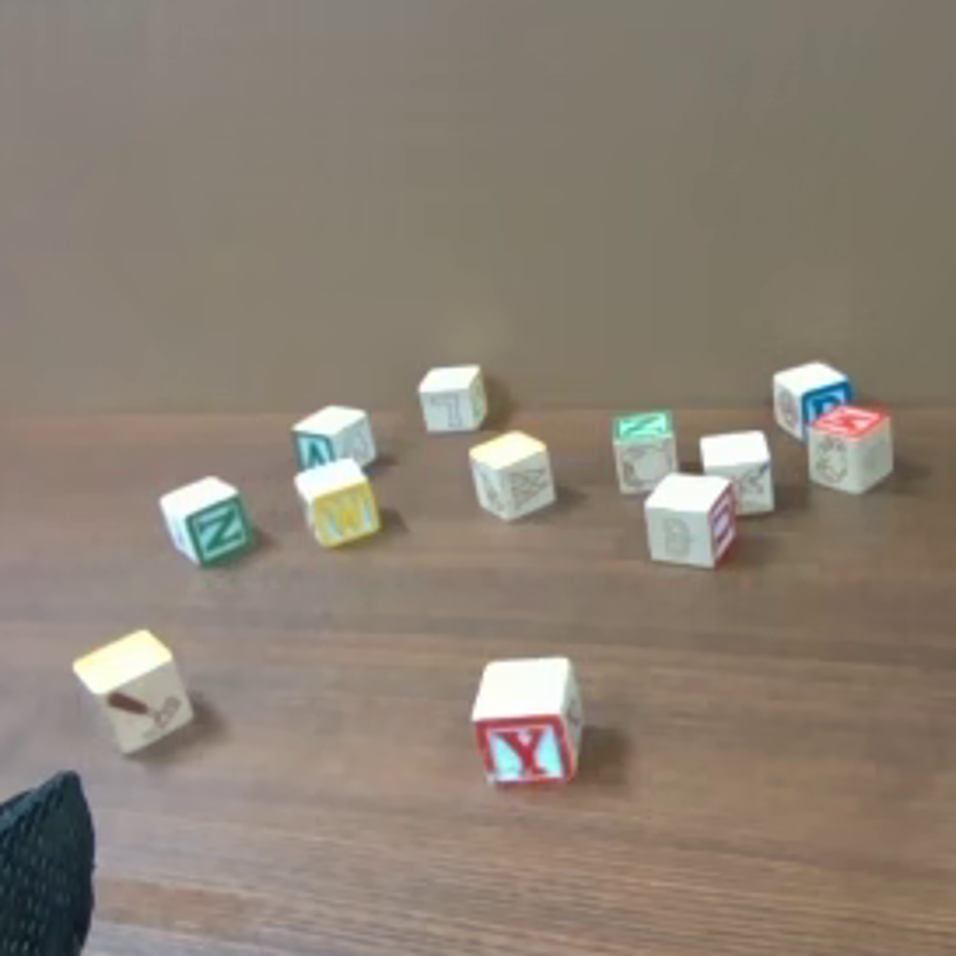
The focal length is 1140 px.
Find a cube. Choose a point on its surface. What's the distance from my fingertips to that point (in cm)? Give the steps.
Where the fingertips would meet: pixel (638, 847), depth ≈ 9.5 cm
Cube: pixel (530, 698), depth ≈ 38.0 cm
Ahead = object depth − fingertip depth = 38.0 − 9.5 = 28.5 cm
Right of the fingertips ≈ -3.7 cm
Down from the fingertips ≈ 5.5 cm
Straight-line distance = √(ahead² + right² + down²) = √(28.5² + (-3.7)² + 5.5²) = 29.3 cm
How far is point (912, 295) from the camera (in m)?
0.603
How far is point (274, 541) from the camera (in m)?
0.574
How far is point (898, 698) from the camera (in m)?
0.402
